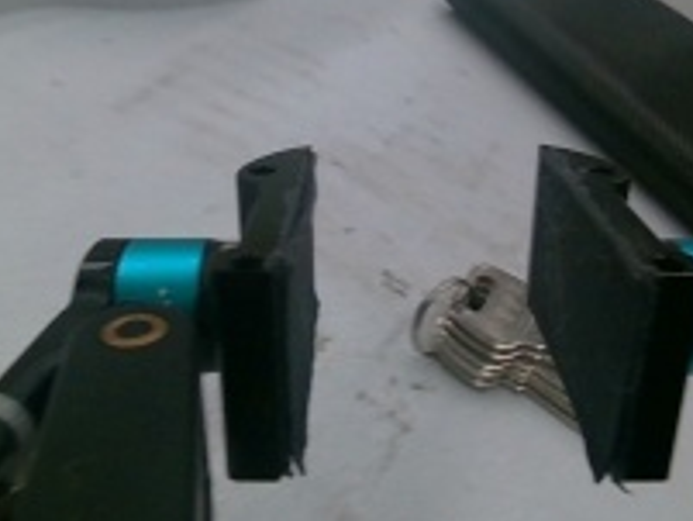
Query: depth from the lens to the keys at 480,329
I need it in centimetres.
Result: Roughly 17.6 centimetres from the viewpoint.
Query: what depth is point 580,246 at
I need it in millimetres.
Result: 96 millimetres.
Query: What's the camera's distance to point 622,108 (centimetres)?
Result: Roughly 24.2 centimetres from the viewpoint.
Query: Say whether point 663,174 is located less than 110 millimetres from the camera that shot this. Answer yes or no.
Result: No.
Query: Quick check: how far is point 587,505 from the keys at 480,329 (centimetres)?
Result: Roughly 4.4 centimetres.
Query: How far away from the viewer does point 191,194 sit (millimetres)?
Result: 203 millimetres or so.
